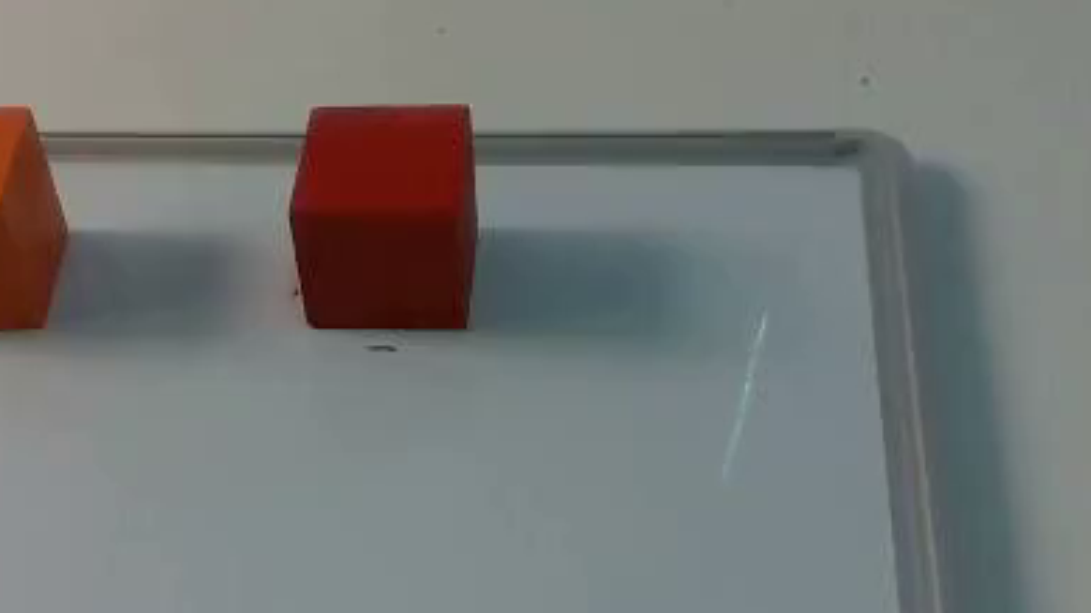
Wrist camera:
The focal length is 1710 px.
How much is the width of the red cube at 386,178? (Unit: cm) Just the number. 5.3
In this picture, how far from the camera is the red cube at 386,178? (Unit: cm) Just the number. 49.8
